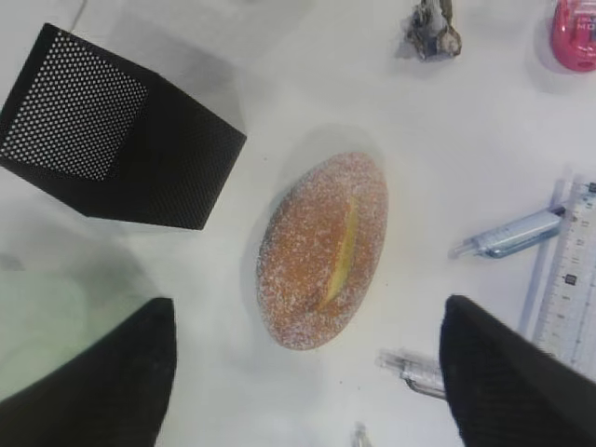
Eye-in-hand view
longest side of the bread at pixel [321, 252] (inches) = 4.4
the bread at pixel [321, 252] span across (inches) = 2.3
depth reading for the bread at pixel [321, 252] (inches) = 8.8
